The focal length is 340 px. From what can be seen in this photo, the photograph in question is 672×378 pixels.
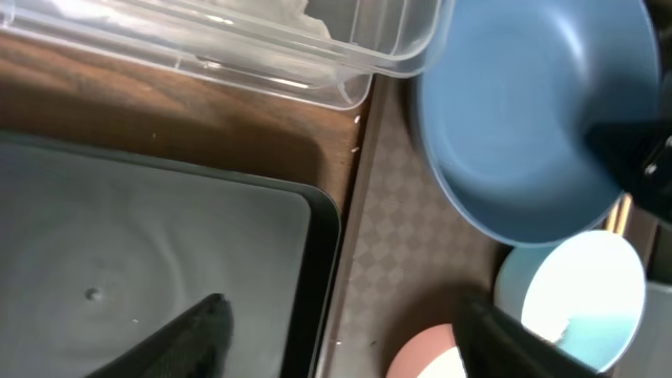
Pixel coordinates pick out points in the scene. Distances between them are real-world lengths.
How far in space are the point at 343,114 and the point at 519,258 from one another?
172 mm

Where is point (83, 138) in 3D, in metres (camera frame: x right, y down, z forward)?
(-0.151, -0.031, 0.200)

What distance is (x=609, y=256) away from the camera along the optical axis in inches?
10.85

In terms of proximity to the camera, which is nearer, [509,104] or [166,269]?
[166,269]

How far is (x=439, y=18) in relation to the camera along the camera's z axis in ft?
0.456

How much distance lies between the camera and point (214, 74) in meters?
0.214

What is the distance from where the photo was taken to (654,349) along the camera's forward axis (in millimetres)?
318

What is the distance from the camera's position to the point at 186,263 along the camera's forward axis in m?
0.219

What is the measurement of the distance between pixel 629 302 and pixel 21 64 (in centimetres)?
44.9

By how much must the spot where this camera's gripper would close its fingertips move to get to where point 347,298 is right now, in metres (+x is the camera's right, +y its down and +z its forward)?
(0.007, 0.047, 0.156)

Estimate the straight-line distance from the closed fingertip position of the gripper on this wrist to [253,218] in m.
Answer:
0.144

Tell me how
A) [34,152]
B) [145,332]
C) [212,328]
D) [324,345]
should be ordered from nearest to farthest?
[212,328], [34,152], [145,332], [324,345]

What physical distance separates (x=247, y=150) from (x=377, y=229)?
10.8cm

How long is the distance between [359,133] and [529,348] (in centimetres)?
19.6

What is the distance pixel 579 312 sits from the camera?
29.4cm

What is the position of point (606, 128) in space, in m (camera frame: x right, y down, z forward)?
(0.205, -0.047, 0.257)

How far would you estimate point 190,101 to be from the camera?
21.3 centimetres

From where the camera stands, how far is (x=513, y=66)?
0.272 m

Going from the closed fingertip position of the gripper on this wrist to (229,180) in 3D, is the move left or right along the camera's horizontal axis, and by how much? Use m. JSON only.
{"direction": "left", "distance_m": 0.069}

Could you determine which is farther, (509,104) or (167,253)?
(509,104)

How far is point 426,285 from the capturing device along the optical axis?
0.884 ft

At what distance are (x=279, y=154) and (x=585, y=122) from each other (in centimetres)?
24.6

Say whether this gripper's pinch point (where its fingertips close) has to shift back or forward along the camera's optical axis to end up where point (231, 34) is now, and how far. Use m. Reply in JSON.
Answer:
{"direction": "forward", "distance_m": 0.039}

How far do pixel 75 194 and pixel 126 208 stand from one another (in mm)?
28

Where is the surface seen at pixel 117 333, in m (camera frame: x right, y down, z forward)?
(-0.139, 0.090, 0.212)

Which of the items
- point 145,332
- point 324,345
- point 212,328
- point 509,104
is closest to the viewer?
point 212,328

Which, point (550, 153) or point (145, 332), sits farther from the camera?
point (550, 153)
